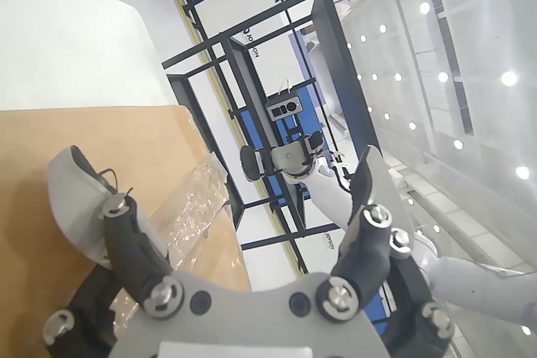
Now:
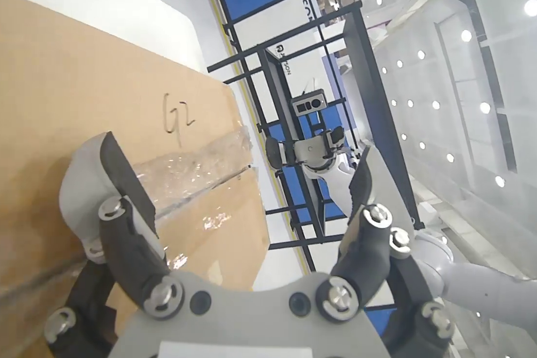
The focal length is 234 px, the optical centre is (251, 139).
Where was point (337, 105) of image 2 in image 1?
[307, 86]
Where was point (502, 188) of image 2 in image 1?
[461, 151]
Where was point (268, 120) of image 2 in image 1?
[239, 106]
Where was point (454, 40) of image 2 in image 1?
[413, 13]
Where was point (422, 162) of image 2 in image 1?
[387, 132]
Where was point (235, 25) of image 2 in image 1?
[197, 6]
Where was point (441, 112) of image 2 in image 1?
[403, 84]
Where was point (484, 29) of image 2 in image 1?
[441, 0]
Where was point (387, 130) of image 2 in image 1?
[361, 117]
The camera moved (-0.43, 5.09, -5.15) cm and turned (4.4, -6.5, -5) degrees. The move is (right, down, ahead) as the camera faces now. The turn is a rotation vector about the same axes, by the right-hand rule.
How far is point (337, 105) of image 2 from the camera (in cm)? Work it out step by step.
In image 1: (307, 86)
Lens distortion: small
With the camera's turn undone = (307, 86) rotated by (-4.4, 6.5, 5) degrees = (339, 109)
Shift in y = 109 - 105 = 4 px, too small to triangulate
Estimated depth: about 284.3 cm
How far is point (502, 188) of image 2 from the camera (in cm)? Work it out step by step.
In image 1: (461, 151)
Lens distortion: too large to triangulate
Estimated depth: about 384.3 cm
